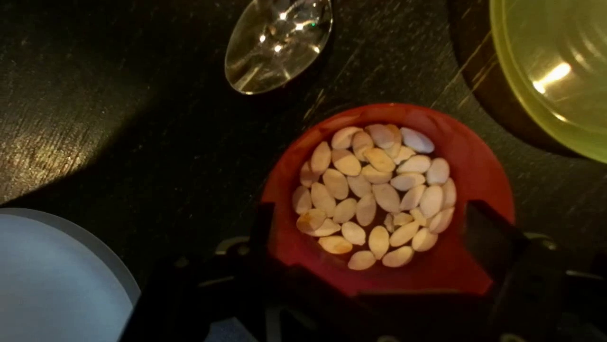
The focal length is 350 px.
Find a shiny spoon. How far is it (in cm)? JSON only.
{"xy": [281, 32], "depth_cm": 16.7}
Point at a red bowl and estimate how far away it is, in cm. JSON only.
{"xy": [443, 269], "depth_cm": 19.3}
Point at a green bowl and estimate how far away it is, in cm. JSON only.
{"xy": [548, 31], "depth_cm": 18.1}
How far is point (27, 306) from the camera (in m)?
0.169
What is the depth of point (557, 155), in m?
0.197
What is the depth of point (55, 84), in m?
0.202
